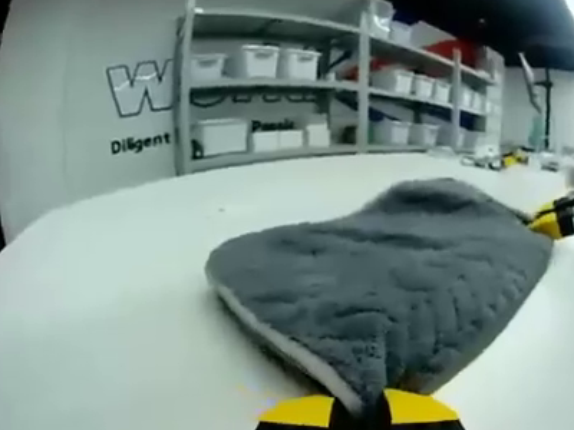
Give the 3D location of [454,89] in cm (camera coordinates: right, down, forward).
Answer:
(195.8, -165.1, 316.0)

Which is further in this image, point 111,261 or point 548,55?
point 548,55

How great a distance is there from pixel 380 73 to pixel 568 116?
3982 mm

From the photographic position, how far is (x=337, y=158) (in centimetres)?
113.2

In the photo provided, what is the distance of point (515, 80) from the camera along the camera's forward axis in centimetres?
428.8

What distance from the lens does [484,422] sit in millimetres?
88

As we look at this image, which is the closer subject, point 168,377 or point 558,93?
point 168,377

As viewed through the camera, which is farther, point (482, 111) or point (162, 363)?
point (482, 111)

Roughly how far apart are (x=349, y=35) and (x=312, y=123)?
0.931 metres

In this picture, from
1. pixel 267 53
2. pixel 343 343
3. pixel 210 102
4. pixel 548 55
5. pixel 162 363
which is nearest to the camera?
pixel 343 343

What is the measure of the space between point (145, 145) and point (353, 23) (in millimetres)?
2224

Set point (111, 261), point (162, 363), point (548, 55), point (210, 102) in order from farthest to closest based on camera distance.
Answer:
point (548, 55)
point (210, 102)
point (111, 261)
point (162, 363)

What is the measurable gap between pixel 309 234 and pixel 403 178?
0.529 m

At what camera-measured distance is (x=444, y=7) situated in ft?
9.802

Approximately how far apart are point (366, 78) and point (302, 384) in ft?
8.945

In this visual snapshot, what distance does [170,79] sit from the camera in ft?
7.580

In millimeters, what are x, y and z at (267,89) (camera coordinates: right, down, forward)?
(-225, -1183, 2720)

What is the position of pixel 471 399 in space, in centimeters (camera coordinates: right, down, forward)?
(8.2, 8.4, 10.2)

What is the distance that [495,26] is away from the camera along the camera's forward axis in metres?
3.160

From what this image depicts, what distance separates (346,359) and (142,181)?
2.631 metres

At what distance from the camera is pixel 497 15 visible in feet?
9.099

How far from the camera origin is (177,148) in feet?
8.132

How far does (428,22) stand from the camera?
3.579 m
